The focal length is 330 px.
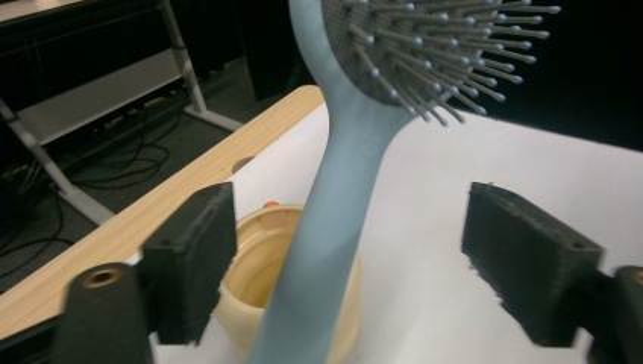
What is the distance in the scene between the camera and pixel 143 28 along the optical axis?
151.7 cm

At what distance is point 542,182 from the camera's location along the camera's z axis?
38.2 centimetres

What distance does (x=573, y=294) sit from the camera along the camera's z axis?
0.07m

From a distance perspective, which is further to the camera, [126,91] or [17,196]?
[126,91]

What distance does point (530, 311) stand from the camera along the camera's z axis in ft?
0.24

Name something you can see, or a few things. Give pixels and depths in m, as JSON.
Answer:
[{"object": "handle", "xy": [326, 228], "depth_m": 0.119}]

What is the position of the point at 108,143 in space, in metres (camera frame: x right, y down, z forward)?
(-1.111, -0.203, 1.705)

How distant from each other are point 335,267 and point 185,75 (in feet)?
6.02

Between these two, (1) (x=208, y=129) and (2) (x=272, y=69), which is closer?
(2) (x=272, y=69)

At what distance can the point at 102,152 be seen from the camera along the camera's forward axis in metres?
1.66

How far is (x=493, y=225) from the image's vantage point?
85 mm

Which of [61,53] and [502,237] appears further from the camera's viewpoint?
[61,53]

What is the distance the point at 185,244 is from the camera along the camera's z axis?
6.9 centimetres

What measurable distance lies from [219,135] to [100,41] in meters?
0.64

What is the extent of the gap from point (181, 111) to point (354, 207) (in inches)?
79.27

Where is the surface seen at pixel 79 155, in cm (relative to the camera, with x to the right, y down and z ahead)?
(-121.7, -13.5, 164.4)

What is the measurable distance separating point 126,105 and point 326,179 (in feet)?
6.90

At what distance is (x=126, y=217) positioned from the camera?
1.350 ft
